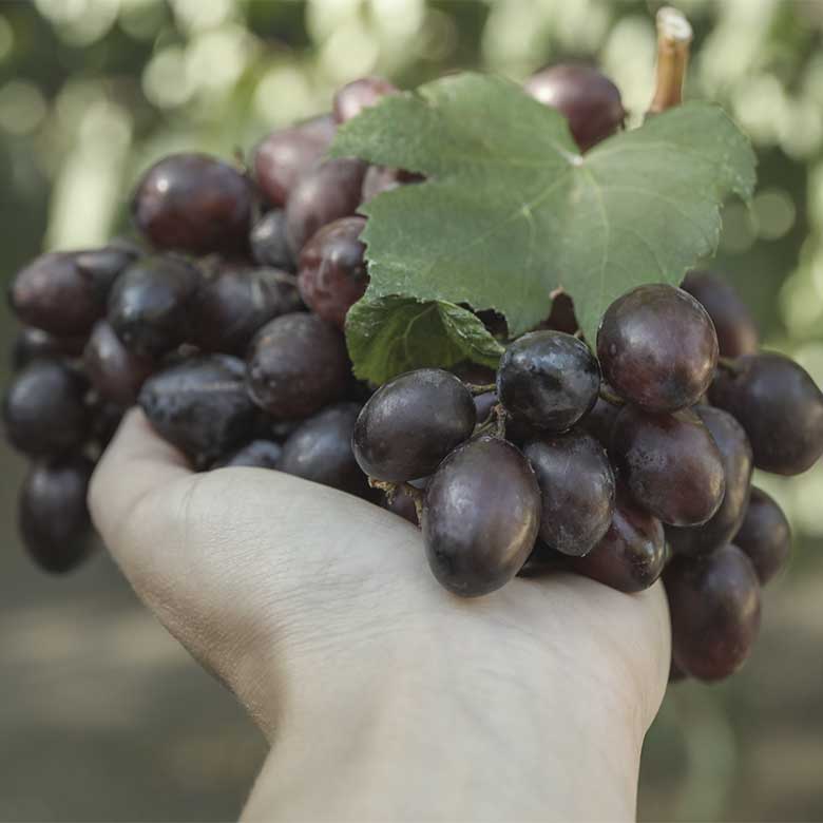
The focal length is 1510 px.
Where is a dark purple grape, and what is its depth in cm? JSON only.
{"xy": [480, 517], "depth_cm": 23.6}
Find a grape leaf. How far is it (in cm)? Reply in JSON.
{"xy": [536, 199], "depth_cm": 30.0}
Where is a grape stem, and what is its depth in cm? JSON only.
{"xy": [670, 58], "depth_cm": 32.9}
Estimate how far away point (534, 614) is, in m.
0.26
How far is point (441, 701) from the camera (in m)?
0.24
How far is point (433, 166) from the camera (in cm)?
29.9
